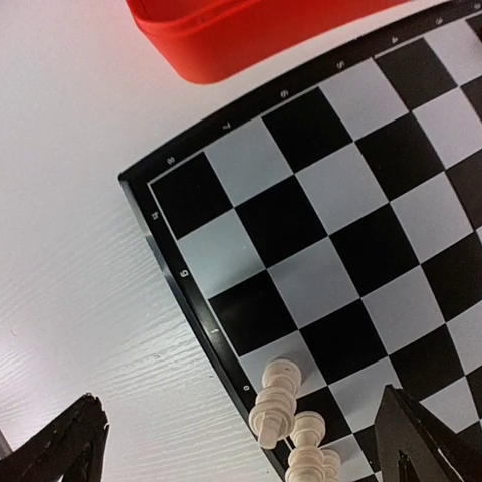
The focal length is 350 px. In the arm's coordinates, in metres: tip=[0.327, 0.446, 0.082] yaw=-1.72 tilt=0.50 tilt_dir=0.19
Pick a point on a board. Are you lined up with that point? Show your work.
Board: pixel (360, 223)
Going straight down, the gripper lands at: (265, 353)
Error right in the image ≈ 0.044 m
Error up in the image ≈ 0.059 m
Image right, in the arm's axes = (cos(yaw), sin(yaw)) = (cos(-1.72), sin(-1.72)) = (-0.149, -0.989)
Image up, in the arm's axes = (-sin(yaw), cos(yaw)) = (0.989, -0.149)
Move = error right × image right + error up × image up = 0.044 × (-0.149, -0.989) + 0.059 × (0.989, -0.149) = (0.052, -0.052) m
New position = tip + move = (0.327, 0.446) + (0.052, -0.052) = (0.379, 0.394) m
Distance to move = √(0.052² + (-0.052)²) = 0.074 m
Lined up (within 0.02 m)? 0.074 ≥ 0.02, so no
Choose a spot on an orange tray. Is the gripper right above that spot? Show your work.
Orange tray: pixel (211, 39)
Going straight down, the gripper lands at: (265, 353)
Error right in the image ≈ -0.017 m
Error up in the image ≈ 0.141 m
Image right, in the arm's axes = (cos(yaw), sin(yaw)) = (cos(-1.72), sin(-1.72)) = (-0.149, -0.989)
Image up, in the arm's axes = (-sin(yaw), cos(yaw)) = (0.989, -0.149)
Move = error right × image right + error up × image up = -0.017 × (-0.149, -0.989) + 0.141 × (0.989, -0.149) = (0.142, -0.004) m
New position = tip + move = (0.327, 0.446) + (0.142, -0.004) = (0.469, 0.442) m
Distance to move = √(0.142² + (-0.004)²) = 0.142 m
Lined up (within 0.02 m)? 0.142 ≥ 0.02, so no
